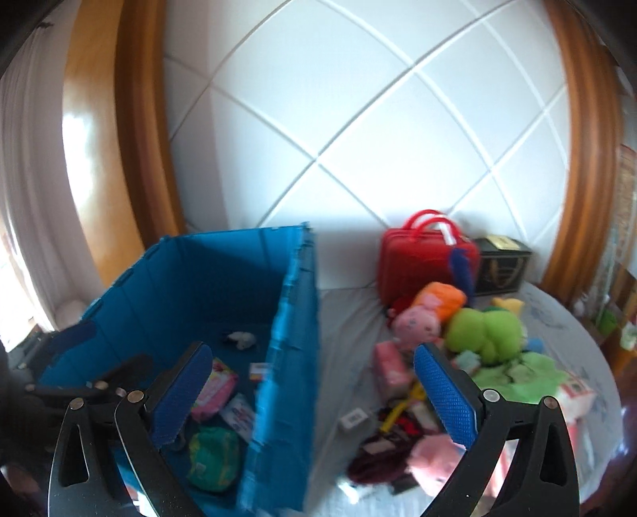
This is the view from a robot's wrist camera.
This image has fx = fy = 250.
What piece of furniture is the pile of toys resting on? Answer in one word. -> Table
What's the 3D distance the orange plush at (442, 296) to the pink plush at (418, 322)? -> 9.9cm
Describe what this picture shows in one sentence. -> Two robot grippers with blue pads reach toward a blue bin holding a few items and a pile of colorful toys and other objects beside a red case, in front of a white wall with a diamond pattern.
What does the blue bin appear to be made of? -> The blue bin appears to be made of plastic.
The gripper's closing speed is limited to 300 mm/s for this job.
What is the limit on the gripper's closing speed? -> 300 mm/s
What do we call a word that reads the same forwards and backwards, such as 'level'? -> A word that reads the same in both directions is called a palindrome.
